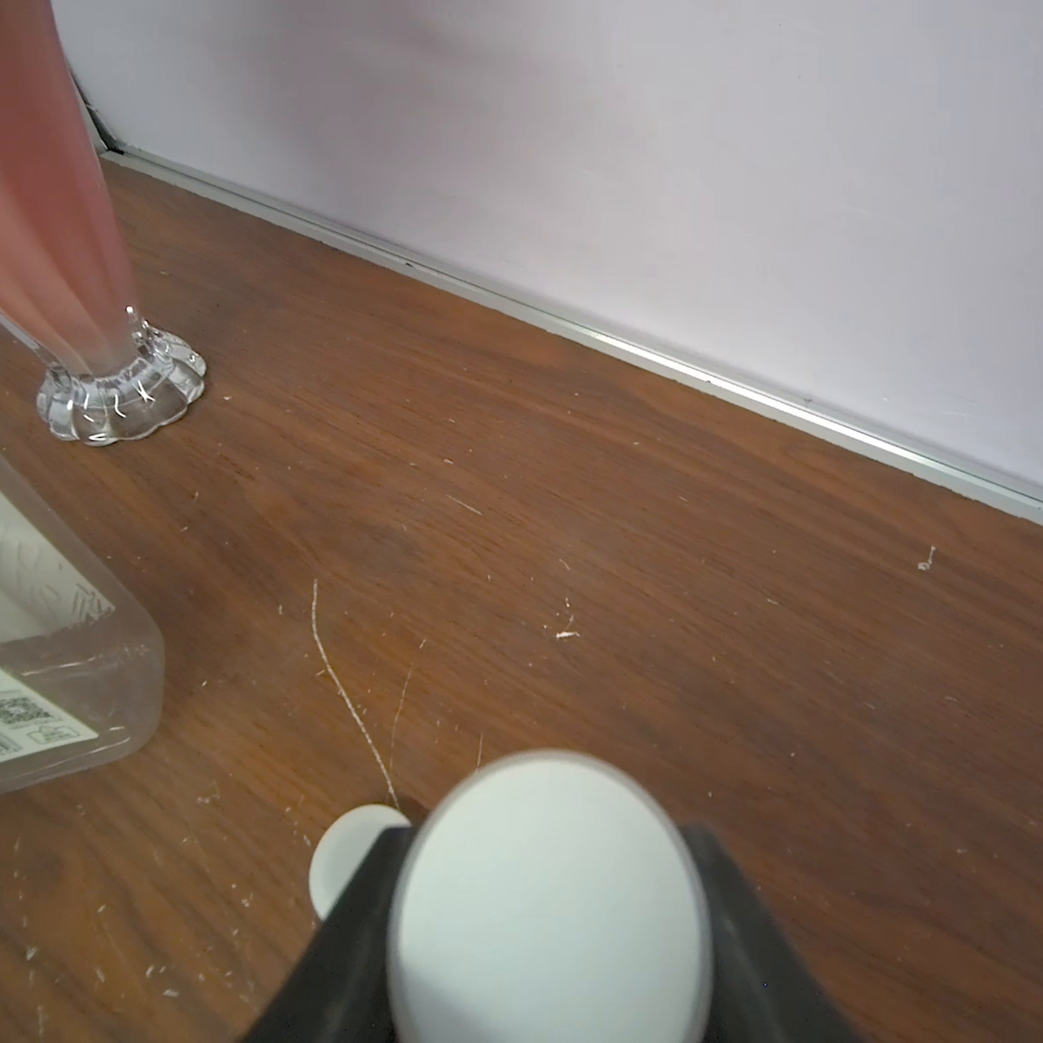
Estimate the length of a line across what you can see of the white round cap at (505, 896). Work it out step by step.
True span ≈ 3.7 cm
Edge pixels: (395, 896), (703, 896)
Apparent span = 703 - 395 = 308 px
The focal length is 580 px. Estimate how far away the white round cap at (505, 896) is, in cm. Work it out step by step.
Depth = focal length × true span / apparent span = 580 × 3.7 / 308 = 7.0 cm
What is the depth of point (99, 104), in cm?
60.8
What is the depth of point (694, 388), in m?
0.40
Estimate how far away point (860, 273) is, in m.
0.31
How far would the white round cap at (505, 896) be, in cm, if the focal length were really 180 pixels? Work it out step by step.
Depth = focal length × true span / apparent span = 180 × 3.7 / 308 = 2.2 cm
